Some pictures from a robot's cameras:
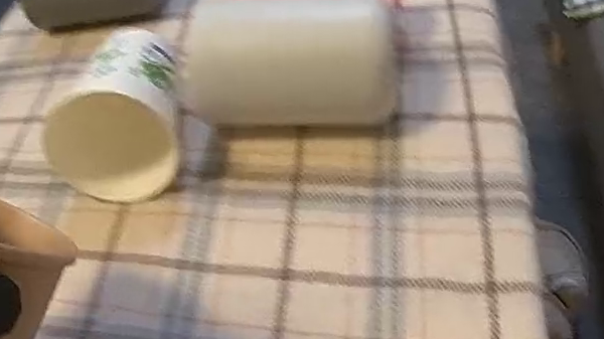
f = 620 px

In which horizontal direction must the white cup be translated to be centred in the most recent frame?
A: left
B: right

B

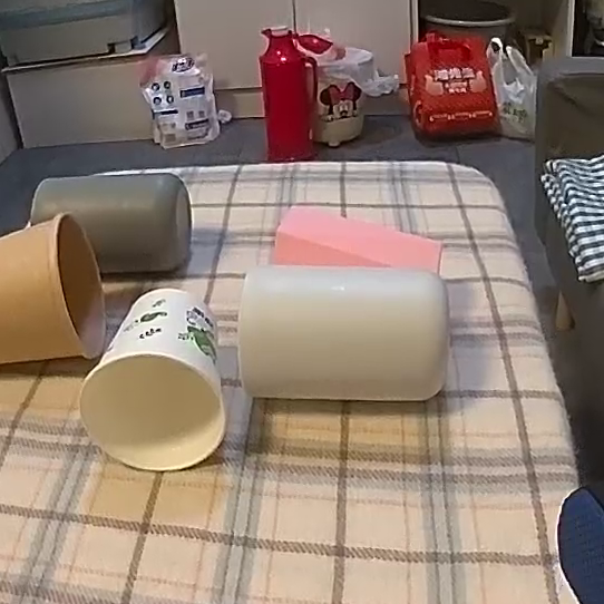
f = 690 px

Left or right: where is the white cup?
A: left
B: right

A

